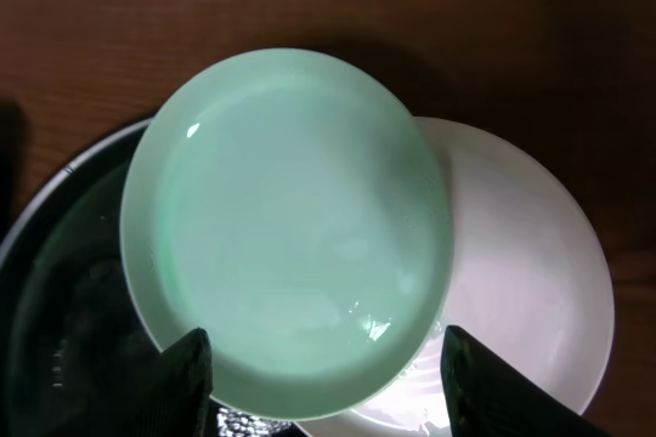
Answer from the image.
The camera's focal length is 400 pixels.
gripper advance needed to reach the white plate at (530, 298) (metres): 0.09
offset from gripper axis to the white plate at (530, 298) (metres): 0.10 right, 0.05 down
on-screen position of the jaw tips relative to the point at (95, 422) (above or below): above
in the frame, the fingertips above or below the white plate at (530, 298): below
